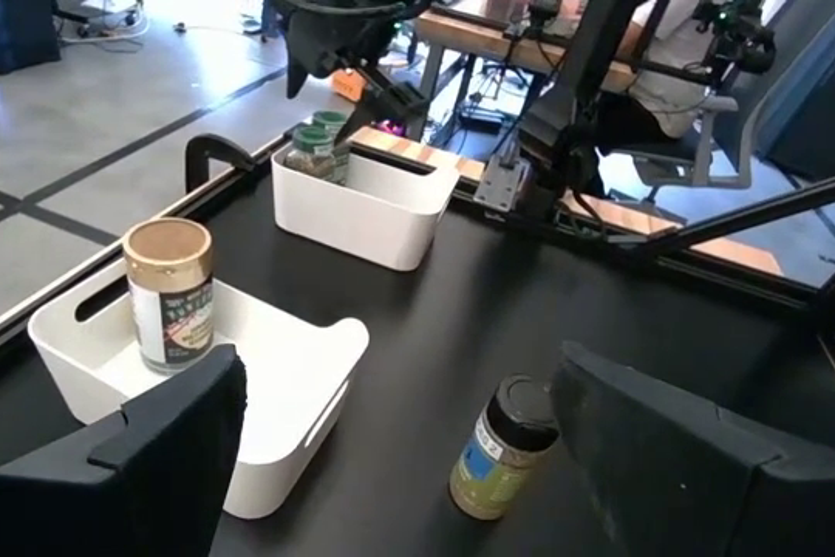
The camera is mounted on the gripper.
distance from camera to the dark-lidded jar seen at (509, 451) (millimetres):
299
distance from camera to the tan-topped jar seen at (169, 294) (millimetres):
342
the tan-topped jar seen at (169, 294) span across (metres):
0.056
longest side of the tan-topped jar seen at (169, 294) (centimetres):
11.6
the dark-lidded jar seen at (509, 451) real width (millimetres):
42
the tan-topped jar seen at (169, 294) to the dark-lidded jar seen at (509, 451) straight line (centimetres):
24.2
